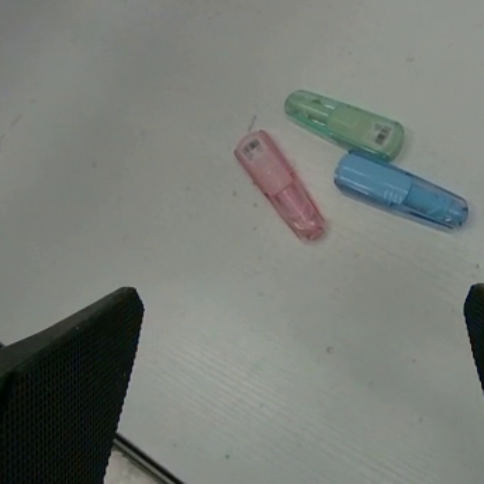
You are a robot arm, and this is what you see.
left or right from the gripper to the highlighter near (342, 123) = right
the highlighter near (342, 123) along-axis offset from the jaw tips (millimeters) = 195
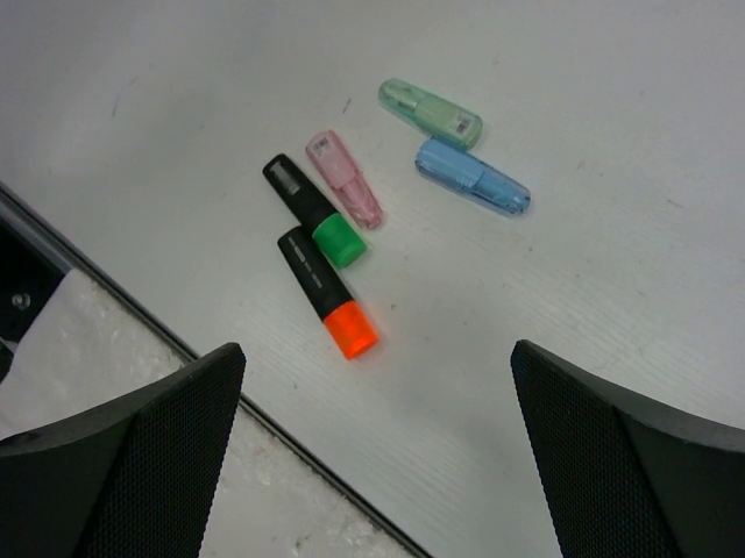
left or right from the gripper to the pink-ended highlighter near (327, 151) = left
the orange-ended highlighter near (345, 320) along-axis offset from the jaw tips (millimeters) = 98
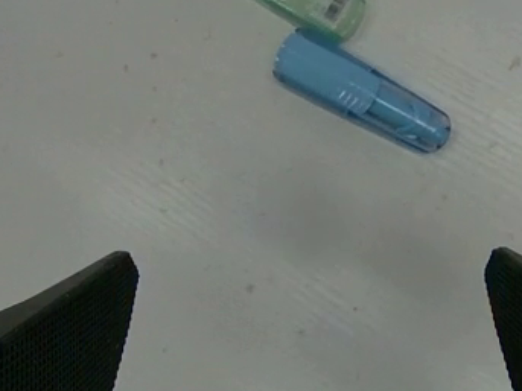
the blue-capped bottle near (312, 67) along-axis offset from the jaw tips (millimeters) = 125
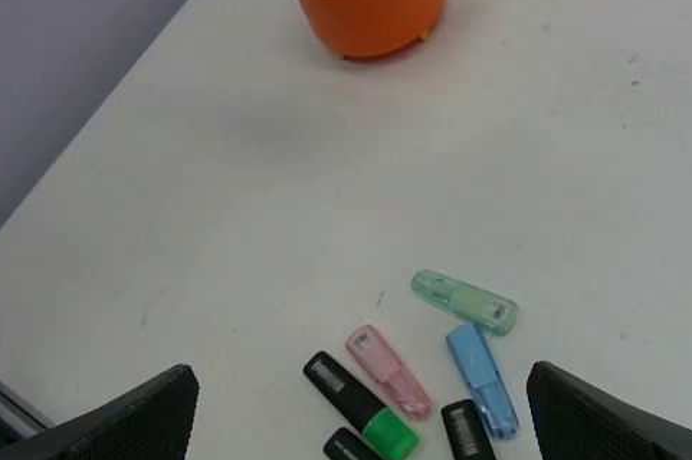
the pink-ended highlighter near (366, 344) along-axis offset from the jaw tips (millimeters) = 164
